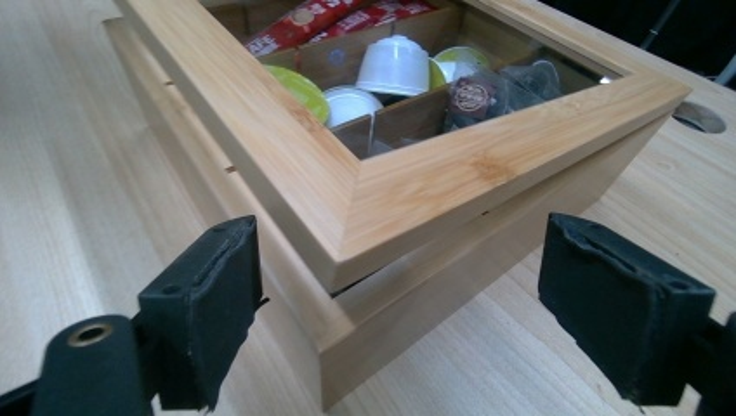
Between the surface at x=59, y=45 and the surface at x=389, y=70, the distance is 30.5 centimeters.
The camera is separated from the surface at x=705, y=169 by 29.2 centimeters.
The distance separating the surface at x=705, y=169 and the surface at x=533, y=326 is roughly 22.2 centimeters.
